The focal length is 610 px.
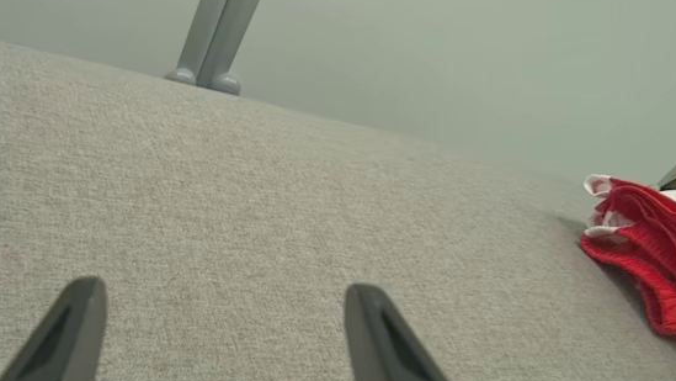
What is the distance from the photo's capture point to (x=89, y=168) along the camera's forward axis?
0.801ft

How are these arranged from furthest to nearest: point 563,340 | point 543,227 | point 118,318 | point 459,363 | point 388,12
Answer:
point 388,12, point 543,227, point 563,340, point 459,363, point 118,318

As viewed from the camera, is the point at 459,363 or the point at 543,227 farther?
the point at 543,227

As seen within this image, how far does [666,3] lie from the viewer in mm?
888

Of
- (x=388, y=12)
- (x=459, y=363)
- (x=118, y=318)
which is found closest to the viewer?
(x=118, y=318)

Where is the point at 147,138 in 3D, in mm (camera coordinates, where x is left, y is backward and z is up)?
(92, -286, 26)

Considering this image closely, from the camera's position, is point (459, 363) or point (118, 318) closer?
point (118, 318)

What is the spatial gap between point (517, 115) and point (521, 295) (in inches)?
24.26

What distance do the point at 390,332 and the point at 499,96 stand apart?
824mm

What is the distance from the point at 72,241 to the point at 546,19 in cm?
74.9

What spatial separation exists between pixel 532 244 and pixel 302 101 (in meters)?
0.426

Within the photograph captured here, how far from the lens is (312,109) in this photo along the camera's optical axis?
785 mm

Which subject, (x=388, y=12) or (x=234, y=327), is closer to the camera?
(x=234, y=327)

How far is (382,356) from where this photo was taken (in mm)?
93

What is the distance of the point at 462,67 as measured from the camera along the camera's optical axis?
0.832 m

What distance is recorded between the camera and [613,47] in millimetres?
906

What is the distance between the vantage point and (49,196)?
0.713ft

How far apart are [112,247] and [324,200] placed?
0.131 m

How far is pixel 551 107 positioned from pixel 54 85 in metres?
0.779

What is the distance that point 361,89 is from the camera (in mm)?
796

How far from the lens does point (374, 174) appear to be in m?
0.375

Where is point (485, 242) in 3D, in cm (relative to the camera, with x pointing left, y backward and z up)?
(-8.4, -37.4, -3.1)

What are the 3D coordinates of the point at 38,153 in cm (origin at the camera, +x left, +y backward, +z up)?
(12.3, -23.5, 1.7)
